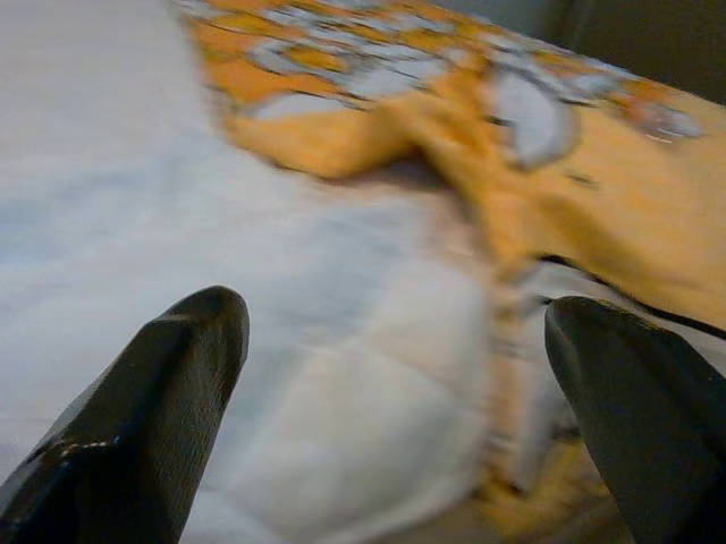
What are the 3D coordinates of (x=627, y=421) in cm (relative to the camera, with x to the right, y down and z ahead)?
(4.4, 2.6, 7.7)

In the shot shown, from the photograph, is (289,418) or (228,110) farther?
(228,110)

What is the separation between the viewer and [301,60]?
28.10 inches

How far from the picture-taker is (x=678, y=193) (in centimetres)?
33.7

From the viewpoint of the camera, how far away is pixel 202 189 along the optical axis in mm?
358

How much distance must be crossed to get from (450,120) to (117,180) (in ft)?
0.86

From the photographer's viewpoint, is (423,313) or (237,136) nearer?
(423,313)

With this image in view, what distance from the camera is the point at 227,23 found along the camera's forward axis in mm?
889

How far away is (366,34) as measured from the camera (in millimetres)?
928

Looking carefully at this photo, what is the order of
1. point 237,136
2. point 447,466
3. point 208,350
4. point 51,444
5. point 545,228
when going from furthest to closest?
1. point 237,136
2. point 545,228
3. point 447,466
4. point 208,350
5. point 51,444

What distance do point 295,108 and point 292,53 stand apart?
27.5cm

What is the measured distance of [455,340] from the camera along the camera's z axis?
0.942ft

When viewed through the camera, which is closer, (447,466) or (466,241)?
(447,466)

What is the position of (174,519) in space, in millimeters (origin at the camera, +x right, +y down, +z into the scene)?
(-29, 39, 70)

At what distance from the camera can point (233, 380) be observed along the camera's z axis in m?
0.10

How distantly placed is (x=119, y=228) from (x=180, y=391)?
0.28 m

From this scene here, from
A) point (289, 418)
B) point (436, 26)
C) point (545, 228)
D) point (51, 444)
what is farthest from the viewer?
point (436, 26)

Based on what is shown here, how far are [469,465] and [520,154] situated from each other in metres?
0.21

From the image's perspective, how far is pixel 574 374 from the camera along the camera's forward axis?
9.4 cm

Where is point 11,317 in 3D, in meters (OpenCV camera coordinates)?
(-0.186, 0.028, 0.240)

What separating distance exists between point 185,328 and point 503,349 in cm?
24.2

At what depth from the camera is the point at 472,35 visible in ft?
3.35

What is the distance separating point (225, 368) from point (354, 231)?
239 millimetres
